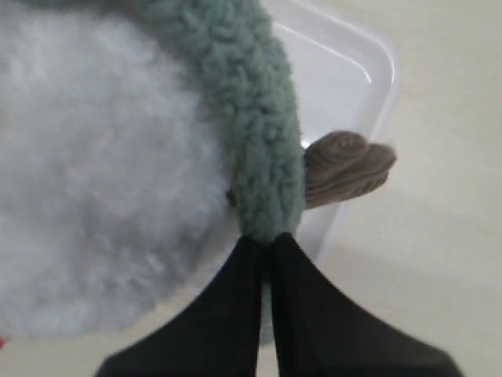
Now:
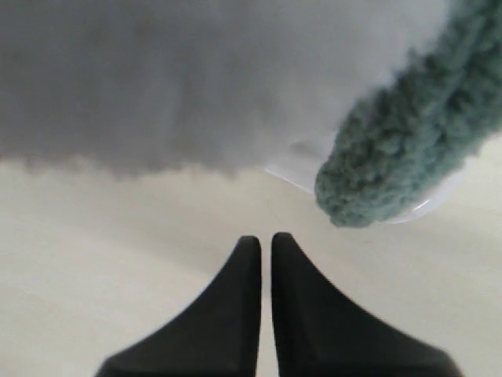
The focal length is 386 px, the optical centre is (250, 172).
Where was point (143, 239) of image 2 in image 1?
[76, 351]
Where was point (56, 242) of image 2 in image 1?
out of view
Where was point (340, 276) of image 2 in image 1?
hidden
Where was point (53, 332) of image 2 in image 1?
out of view
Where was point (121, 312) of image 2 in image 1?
out of view
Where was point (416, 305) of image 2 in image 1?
out of view
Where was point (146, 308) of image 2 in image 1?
out of view
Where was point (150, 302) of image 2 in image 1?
out of view
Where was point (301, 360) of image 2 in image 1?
on the gripper
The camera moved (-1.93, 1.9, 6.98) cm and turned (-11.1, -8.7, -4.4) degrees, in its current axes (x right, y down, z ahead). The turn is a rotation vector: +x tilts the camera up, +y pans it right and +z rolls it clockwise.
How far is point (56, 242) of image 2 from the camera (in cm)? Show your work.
Match in image 1: out of view, so can't triangulate
Depth ≈ 22.5 cm
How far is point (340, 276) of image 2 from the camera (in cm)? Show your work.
Match in image 1: hidden, so can't triangulate
Depth ≈ 21.2 cm
